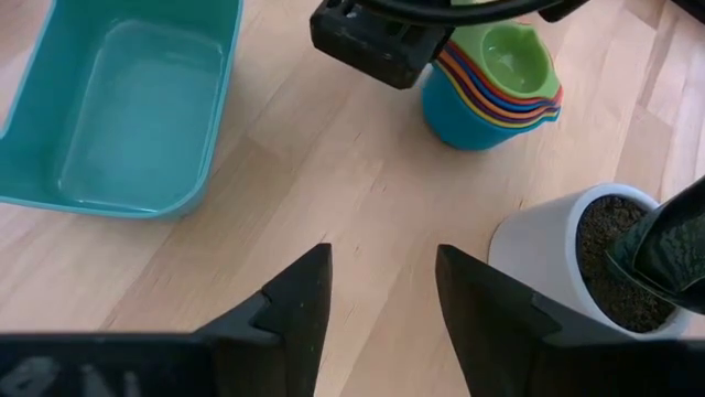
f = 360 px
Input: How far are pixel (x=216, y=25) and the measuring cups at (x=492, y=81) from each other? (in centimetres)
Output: around 18.4 cm
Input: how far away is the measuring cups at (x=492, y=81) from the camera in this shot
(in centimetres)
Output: around 22.3 cm
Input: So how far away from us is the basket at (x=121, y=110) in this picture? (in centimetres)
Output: around 22.4 cm
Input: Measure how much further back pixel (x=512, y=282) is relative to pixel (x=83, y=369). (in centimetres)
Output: around 4.1 cm
